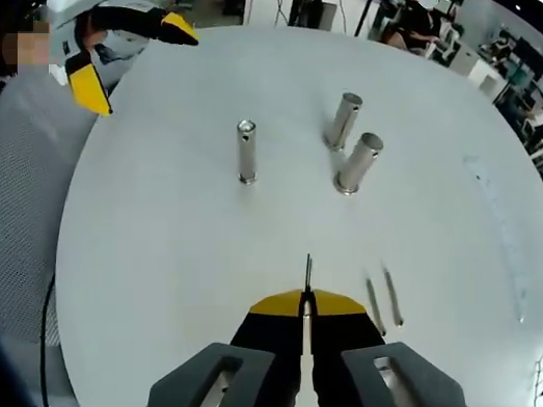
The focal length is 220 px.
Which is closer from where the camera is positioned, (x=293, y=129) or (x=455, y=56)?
(x=293, y=129)

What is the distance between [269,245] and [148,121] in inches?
8.35

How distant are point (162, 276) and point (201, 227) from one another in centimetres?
5.5

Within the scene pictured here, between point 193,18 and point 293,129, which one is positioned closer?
point 293,129

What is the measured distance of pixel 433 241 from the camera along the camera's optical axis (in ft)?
0.619

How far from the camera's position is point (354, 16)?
4.314 ft

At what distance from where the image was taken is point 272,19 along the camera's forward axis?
1.444m

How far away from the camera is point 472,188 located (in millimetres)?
232

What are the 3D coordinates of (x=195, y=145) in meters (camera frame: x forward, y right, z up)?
(0.220, -0.082, 0.060)

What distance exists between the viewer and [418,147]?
253 mm

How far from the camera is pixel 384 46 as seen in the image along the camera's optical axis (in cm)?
45.8

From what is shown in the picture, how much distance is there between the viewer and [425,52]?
1.422 meters

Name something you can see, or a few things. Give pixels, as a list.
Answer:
- thin cotter pin (308, 274)

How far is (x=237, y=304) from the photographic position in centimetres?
15.5

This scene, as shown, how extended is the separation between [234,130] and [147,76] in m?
0.222

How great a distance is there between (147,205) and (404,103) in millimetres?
407

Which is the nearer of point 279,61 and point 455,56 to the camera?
point 279,61

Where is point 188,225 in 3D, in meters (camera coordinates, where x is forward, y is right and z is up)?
(0.181, -0.072, -0.020)
